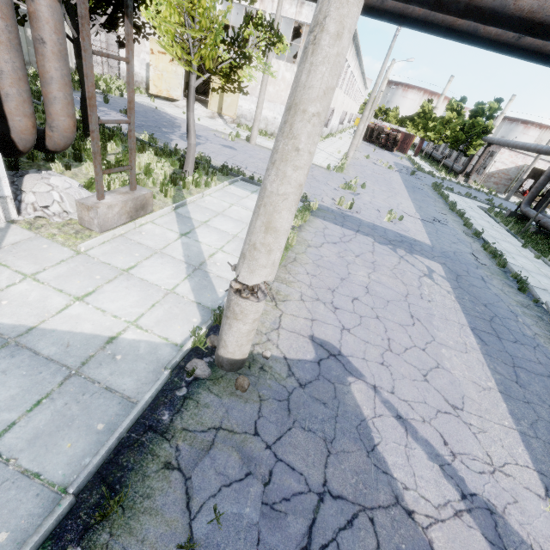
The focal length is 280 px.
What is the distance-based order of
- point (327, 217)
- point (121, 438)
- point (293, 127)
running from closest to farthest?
point (293, 127) < point (121, 438) < point (327, 217)

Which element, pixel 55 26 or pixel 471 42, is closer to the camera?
pixel 471 42

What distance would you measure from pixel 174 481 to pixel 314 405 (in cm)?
204

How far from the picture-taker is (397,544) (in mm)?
2971

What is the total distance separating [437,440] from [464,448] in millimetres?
426

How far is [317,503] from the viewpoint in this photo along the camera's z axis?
3.09 metres

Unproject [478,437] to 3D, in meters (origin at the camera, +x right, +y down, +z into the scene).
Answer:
(3.21, 2.57, 4.35)

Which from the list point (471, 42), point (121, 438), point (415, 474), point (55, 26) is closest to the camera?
point (121, 438)

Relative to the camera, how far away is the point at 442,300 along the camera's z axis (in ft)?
25.5

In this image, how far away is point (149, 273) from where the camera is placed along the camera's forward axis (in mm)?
5484

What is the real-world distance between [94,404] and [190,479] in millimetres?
1461

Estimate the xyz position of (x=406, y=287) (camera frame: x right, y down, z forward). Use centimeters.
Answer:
(377, 36, 786)

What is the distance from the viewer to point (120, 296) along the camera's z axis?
4.79 meters

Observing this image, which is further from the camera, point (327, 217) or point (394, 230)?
point (394, 230)

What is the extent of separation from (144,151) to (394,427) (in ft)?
41.3

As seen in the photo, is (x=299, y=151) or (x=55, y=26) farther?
(x=55, y=26)

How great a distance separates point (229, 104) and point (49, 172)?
2181cm

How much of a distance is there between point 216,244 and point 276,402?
4.34 metres

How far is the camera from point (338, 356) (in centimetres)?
499

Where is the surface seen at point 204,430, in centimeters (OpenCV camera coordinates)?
(-88, 192, 340)

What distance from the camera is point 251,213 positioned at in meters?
9.28

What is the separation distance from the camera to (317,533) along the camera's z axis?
113 inches

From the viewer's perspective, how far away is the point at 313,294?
638cm
